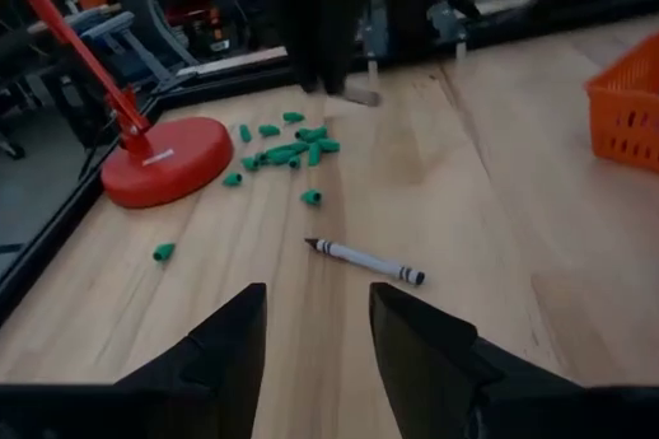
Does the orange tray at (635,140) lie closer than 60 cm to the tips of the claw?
Yes.

